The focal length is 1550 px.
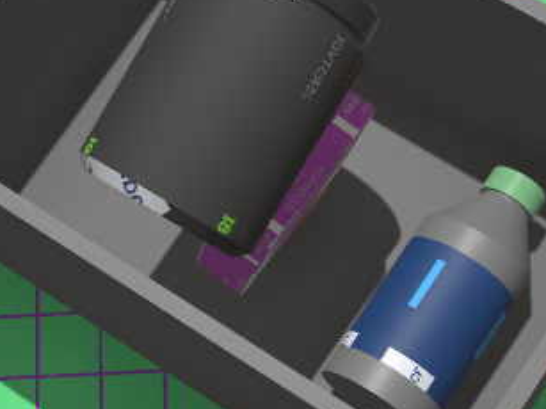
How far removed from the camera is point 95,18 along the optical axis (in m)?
0.810

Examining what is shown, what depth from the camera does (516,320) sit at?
802mm

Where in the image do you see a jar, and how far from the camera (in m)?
[232, 88], 0.629 m

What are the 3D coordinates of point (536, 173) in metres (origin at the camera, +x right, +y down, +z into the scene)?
(0.136, -0.016, 0.821)

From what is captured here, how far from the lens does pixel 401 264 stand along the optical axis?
0.766 m

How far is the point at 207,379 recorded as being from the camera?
0.740m

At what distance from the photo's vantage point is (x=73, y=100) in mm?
843

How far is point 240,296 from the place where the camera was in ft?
2.670

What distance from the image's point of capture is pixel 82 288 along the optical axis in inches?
28.64

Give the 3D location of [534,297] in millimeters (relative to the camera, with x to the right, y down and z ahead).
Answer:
(134, 48, 805)

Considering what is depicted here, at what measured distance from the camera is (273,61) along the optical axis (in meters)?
0.632
